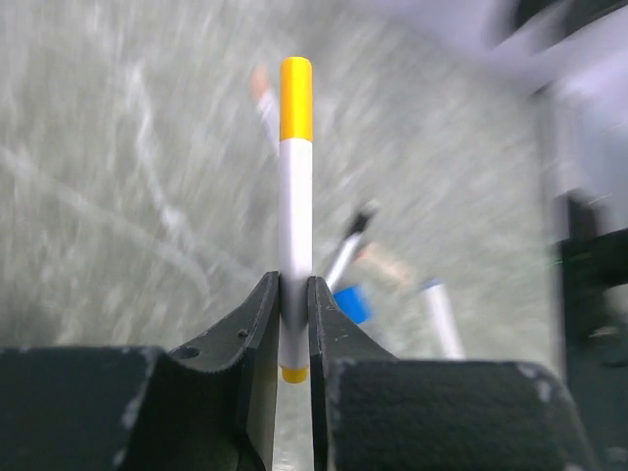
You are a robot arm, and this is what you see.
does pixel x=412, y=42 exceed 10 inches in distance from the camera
Yes
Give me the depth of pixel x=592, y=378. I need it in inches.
16.9 inches
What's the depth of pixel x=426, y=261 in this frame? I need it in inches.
15.8 inches
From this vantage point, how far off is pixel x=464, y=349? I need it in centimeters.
38.5 centimeters
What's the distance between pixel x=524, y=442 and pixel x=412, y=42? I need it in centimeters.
56.9 centimeters
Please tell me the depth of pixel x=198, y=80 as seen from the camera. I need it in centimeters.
37.4 centimeters
